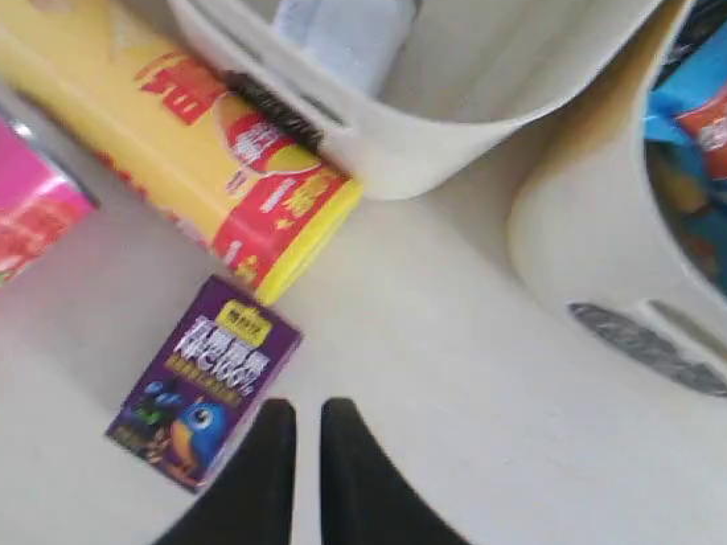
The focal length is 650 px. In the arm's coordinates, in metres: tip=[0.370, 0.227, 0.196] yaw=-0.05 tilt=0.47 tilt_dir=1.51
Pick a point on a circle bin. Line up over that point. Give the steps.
Circle bin: pixel (599, 233)
Spot straight below the gripper: (307, 383)
Offset right in the image ≈ 0.096 m
Offset up in the image ≈ 0.058 m
Image right, in the arm's axes = (cos(yaw), sin(yaw)) = (cos(-0.05), sin(-0.05)) = (0.999, -0.050)
Image up, in the arm's axes = (-sin(yaw), cos(yaw)) = (0.050, 0.999)
Move = offset right * image right + offset up * image up = 0.096 * (0.999, -0.050) + 0.058 * (0.050, 0.999) = (0.099, 0.053) m
New position = tip + move = (0.370, 0.227) + (0.099, 0.053) = (0.469, 0.280) m
Distance to move = sqrt(0.099^2 + 0.053^2) = 0.112 m
Already lined up (within 0.02 m)? 0.112 >= 0.02, so no
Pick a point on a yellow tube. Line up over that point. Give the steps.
Yellow tube: pixel (138, 127)
Spot straight below the gripper: (307, 383)
Offset right in the image ≈ -0.071 m
Offset up in the image ≈ 0.105 m
Image right, in the arm's axes = (cos(yaw), sin(yaw)) = (cos(-0.05), sin(-0.05)) = (0.999, -0.050)
Image up, in the arm's axes = (-sin(yaw), cos(yaw)) = (0.050, 0.999)
Move = offset right * image right + offset up * image up = -0.071 * (0.999, -0.050) + 0.105 * (0.050, 0.999) = (-0.066, 0.108) m
New position = tip + move = (0.370, 0.227) + (-0.066, 0.108) = (0.304, 0.335) m
Distance to move = sqrt((-0.066)^2 + 0.108^2) = 0.127 m
Already lined up (within 0.02 m)? 0.127 >= 0.02, so no
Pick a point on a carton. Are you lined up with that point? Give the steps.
Carton: pixel (341, 20)
Spot straight below the gripper: (307, 383)
Offset right in the image ≈ 0.008 m
Offset up in the image ≈ 0.134 m
Image right, in the arm's axes = (cos(yaw), sin(yaw)) = (cos(-0.05), sin(-0.05)) = (0.999, -0.050)
Image up, in the arm's axes = (-sin(yaw), cos(yaw)) = (0.050, 0.999)
Move = offset right * image right + offset up * image up = 0.008 * (0.999, -0.050) + 0.134 * (0.050, 0.999) = (0.015, 0.133) m
New position = tip + move = (0.370, 0.227) + (0.015, 0.133) = (0.385, 0.360) m
Distance to move = sqrt(0.015^2 + 0.133^2) = 0.134 m
Lined up (within 0.02 m)? 0.134 >= 0.02, so no
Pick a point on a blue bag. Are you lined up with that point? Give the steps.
Blue bag: pixel (705, 113)
Spot straight below the gripper: (307, 383)
Offset right in the image ≈ 0.146 m
Offset up in the image ≈ 0.107 m
Image right, in the arm's axes = (cos(yaw), sin(yaw)) = (cos(-0.05), sin(-0.05)) = (0.999, -0.050)
Image up, in the arm's axes = (-sin(yaw), cos(yaw)) = (0.050, 0.999)
Move = offset right * image right + offset up * image up = 0.146 * (0.999, -0.050) + 0.107 * (0.050, 0.999) = (0.151, 0.100) m
New position = tip + move = (0.370, 0.227) + (0.151, 0.100) = (0.521, 0.327) m
Distance to move = sqrt(0.151^2 + 0.100^2) = 0.181 m
Lined up (within 0.02 m)? 0.181 >= 0.02, so no
